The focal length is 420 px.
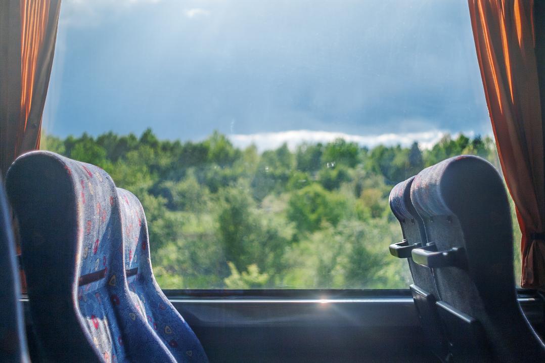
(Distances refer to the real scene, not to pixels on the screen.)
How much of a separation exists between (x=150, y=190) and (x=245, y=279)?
0.63 meters

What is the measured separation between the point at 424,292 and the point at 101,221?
0.99 m

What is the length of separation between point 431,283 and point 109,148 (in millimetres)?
1561

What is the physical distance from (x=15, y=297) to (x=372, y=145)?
1.73 metres

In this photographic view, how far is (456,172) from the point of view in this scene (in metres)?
0.94

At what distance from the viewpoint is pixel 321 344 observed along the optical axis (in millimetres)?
1880

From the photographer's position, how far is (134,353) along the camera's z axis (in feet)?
3.71

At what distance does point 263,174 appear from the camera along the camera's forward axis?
202 centimetres

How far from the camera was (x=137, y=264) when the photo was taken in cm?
145

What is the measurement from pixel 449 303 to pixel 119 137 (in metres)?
1.62

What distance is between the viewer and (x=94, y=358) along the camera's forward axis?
88 cm

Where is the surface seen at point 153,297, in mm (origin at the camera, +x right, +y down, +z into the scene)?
(-407, 399, 1457)

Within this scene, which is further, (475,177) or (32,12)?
(32,12)

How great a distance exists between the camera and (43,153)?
90 centimetres

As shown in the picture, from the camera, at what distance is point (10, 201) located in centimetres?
88

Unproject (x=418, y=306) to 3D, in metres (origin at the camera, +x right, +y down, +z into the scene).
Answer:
(0.51, 0.44, 1.48)

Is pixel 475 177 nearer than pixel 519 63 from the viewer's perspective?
Yes

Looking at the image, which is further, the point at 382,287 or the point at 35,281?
the point at 382,287

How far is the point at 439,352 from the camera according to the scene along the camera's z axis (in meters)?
1.38

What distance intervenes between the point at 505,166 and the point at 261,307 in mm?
1284

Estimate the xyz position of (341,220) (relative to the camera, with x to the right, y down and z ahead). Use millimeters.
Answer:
(325, 184, 2014)
